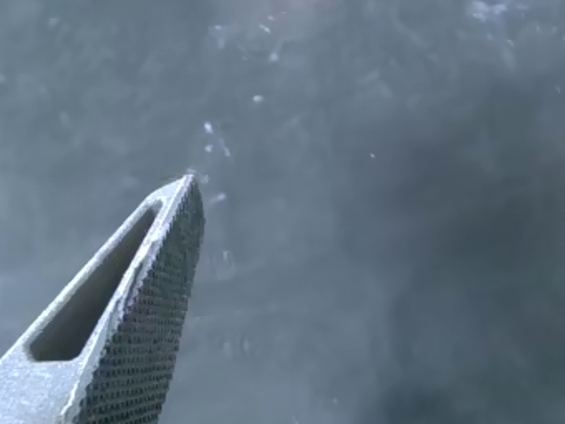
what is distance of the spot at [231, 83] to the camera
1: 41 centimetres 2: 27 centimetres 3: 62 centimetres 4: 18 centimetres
1
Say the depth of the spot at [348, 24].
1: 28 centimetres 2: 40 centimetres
2
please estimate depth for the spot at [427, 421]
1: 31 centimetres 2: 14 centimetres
1
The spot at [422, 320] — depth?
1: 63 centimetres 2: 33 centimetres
2
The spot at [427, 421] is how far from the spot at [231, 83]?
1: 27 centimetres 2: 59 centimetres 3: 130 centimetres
1
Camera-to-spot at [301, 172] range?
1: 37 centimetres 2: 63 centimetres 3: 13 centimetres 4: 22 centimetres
1
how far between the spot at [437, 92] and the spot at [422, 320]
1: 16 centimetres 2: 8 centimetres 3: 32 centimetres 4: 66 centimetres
1
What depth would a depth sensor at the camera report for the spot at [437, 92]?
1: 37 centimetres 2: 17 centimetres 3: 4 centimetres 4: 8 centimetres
1
